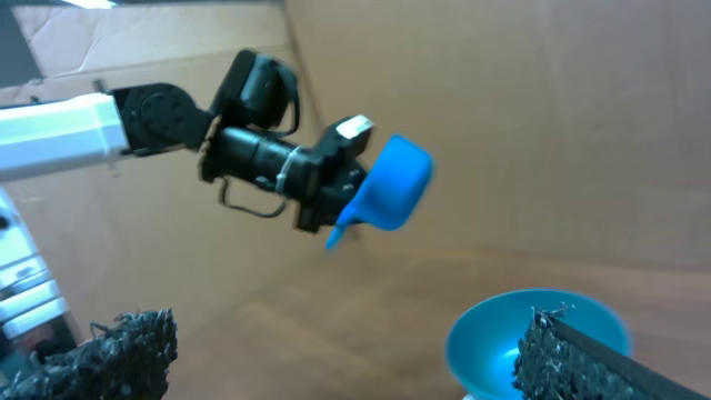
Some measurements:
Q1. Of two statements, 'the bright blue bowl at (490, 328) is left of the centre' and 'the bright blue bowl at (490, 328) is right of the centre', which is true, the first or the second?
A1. The second

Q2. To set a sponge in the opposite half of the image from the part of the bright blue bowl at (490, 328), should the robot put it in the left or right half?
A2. Left

